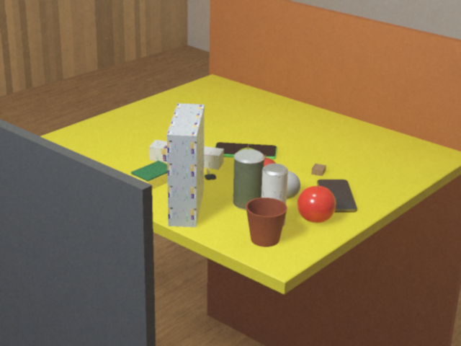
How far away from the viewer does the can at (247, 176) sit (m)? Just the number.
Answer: 1.88
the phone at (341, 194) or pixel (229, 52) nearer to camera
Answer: phone at (341, 194)
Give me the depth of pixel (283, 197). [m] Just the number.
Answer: 1.82
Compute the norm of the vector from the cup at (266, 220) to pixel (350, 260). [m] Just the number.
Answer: 0.92
